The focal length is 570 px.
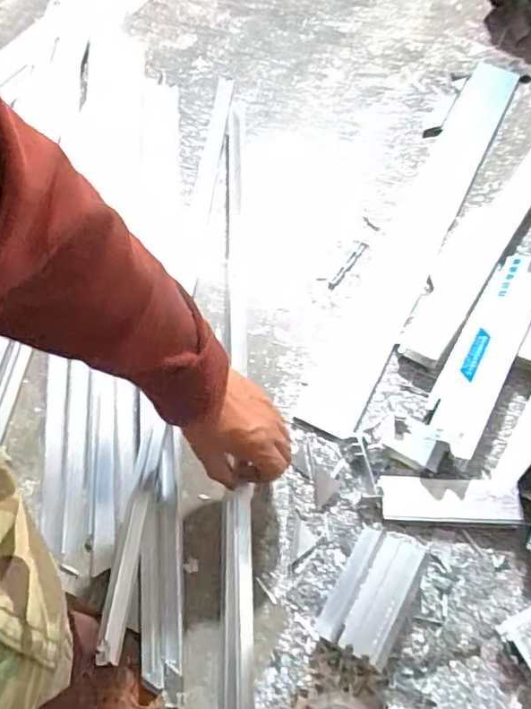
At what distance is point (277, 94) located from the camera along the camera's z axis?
0.870 metres

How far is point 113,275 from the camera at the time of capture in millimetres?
359

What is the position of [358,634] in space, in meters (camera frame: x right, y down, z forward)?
(0.080, 0.239, 0.484)

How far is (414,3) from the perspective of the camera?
94.3 centimetres

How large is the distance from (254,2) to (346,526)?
0.870 m

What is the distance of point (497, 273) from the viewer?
660 millimetres

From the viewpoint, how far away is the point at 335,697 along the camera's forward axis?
0.448m

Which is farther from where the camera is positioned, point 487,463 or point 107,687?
point 487,463

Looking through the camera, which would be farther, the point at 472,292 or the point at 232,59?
the point at 232,59

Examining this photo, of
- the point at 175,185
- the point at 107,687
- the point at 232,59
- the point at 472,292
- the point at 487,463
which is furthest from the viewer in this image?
the point at 232,59

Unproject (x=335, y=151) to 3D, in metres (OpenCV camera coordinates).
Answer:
(0.100, -0.290, 0.811)

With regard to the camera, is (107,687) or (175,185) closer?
(107,687)

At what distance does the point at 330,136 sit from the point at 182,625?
66.4 centimetres

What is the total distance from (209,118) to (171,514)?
581mm

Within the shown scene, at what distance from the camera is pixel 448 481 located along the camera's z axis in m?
0.573

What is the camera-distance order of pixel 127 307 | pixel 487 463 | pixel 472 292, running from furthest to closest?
pixel 472 292
pixel 487 463
pixel 127 307

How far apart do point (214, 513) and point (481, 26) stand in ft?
2.756

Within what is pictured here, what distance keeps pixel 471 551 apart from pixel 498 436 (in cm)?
13.2

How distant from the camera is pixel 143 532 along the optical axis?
1.881ft

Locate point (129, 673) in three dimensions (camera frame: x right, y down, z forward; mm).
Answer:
(-118, 277, 494)

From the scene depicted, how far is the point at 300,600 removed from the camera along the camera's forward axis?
539 mm

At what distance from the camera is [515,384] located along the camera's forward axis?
0.639 m

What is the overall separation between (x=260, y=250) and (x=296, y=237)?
52 millimetres
